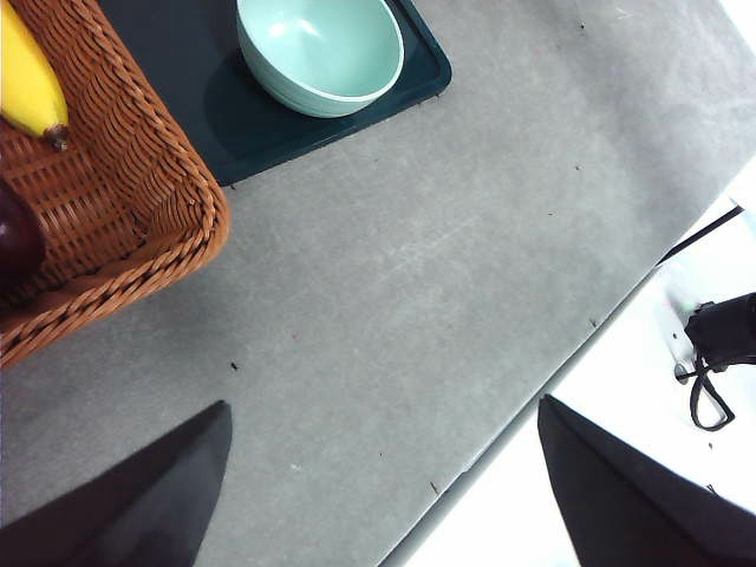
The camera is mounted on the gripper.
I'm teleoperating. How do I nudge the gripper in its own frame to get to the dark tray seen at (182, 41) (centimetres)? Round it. left by 15 centimetres, up by 10 centimetres, forward by 31 centimetres
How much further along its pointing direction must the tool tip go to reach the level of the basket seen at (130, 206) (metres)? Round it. 0.21 metres
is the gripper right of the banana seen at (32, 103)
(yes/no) yes
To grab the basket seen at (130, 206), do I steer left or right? left
